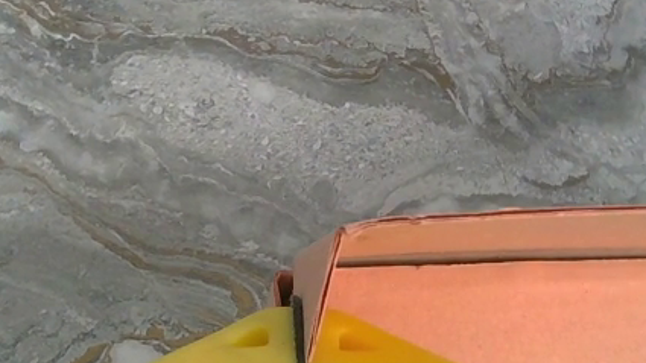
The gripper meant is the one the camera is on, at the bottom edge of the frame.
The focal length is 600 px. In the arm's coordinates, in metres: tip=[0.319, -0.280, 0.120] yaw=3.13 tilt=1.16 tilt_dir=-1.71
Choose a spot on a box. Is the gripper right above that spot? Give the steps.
Box: pixel (625, 318)
Going straight down, the gripper lands at: (301, 349)
Gap right in the image: about 0.058 m
Gap up in the image: about 0.009 m
Image right, in the arm's axes = (cos(yaw), sin(yaw)) = (cos(3.13), sin(3.13)) = (-1.000, 0.012)
Image up, in the arm's axes = (-sin(yaw), cos(yaw)) = (-0.012, -1.000)
Move = gap right * image right + gap up * image up = 0.058 * (-1.000, 0.012) + 0.009 * (-0.012, -1.000) = (-0.058, -0.008) m
Target = tip + move = (0.319, -0.280) + (-0.058, -0.008) = (0.261, -0.288) m
Distance to move = sqrt((-0.058)^2 + (-0.008)^2) = 0.059 m
Lined up (within 0.02 m)? 0.059 >= 0.02, so no
